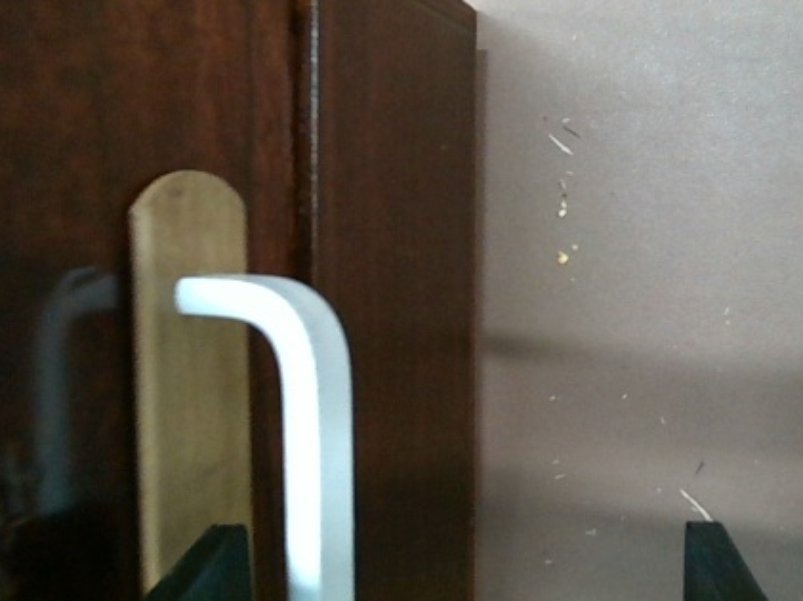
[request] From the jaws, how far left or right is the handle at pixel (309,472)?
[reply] 2.8 centimetres to the left to line up with the handle at pixel (309,472).
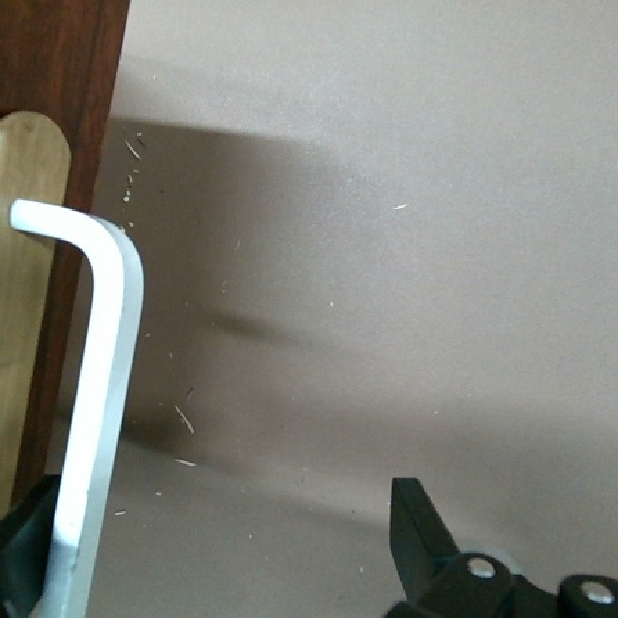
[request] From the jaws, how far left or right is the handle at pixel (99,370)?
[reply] 2.9 centimetres to the left to line up with the handle at pixel (99,370).
